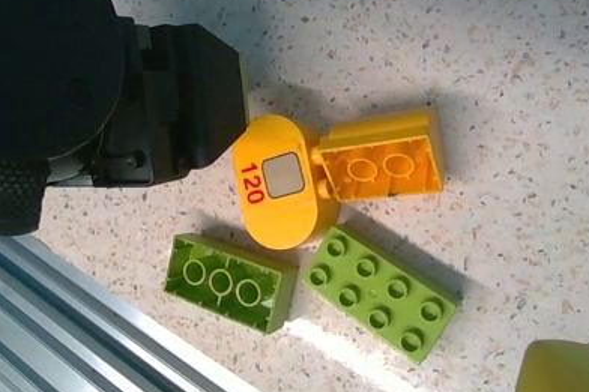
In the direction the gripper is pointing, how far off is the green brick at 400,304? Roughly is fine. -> Around 13 centimetres.
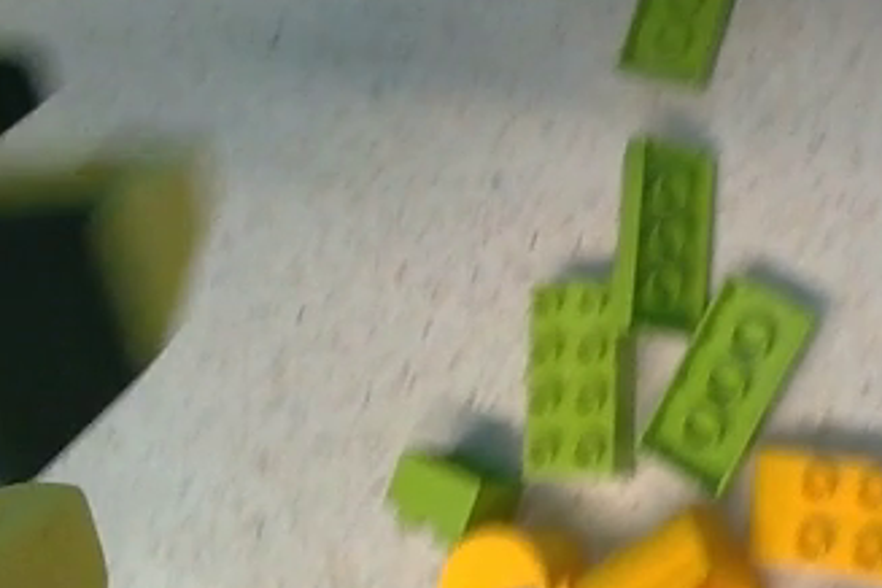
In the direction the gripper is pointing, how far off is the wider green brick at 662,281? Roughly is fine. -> Around 22 centimetres.
